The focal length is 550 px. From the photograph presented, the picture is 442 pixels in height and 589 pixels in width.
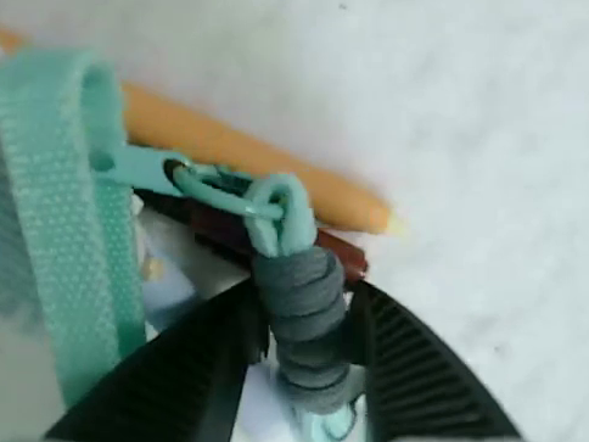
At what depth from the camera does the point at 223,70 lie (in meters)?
0.129

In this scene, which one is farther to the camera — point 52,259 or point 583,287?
point 583,287

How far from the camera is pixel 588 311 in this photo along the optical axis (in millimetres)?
151

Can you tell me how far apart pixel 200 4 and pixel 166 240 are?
56 mm

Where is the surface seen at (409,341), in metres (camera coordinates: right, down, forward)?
(0.022, 0.023, 0.107)

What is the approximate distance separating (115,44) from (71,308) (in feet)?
0.205

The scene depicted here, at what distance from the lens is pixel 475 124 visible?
0.134 m

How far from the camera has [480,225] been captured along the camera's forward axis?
0.464 feet

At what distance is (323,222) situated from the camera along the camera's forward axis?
0.139 meters

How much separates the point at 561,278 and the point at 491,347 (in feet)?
0.088

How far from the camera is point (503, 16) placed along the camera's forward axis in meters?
0.128

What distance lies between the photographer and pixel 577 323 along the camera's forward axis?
151mm

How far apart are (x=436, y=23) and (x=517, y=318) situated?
0.266 ft

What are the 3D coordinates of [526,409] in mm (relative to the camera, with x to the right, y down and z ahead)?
(66, 53, 156)

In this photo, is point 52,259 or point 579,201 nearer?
point 52,259

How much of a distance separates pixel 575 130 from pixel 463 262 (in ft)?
0.141

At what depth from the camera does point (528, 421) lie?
0.158 meters

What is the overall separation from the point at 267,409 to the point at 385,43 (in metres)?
0.097

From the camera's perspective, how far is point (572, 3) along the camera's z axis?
129 mm

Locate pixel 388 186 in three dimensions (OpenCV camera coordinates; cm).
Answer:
(2.4, -0.9, 13.8)
